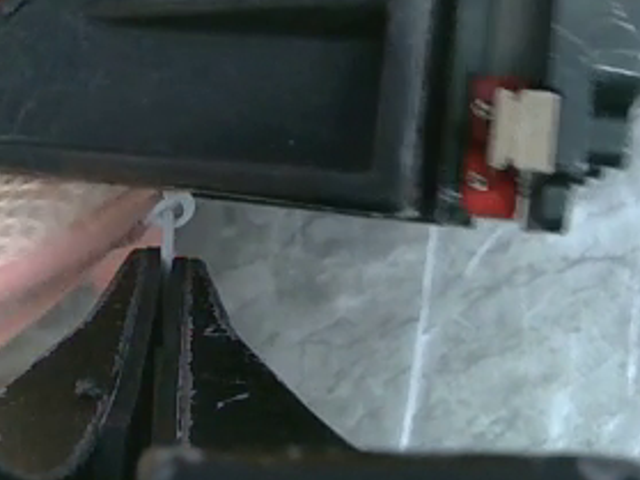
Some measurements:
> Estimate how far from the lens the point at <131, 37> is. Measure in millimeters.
120 mm
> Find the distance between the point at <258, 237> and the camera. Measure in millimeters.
230 mm
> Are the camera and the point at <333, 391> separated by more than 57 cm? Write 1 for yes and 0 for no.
0
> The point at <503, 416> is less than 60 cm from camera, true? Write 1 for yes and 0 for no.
1
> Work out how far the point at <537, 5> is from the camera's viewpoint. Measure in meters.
0.11 m
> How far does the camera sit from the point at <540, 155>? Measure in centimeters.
10 cm
